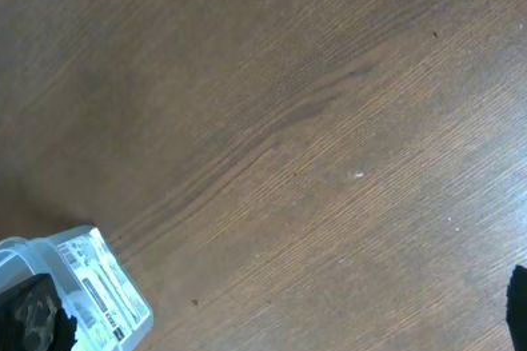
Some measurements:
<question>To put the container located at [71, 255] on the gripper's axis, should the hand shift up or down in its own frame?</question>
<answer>Down.</answer>
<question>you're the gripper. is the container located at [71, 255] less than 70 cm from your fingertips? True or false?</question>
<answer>True.</answer>
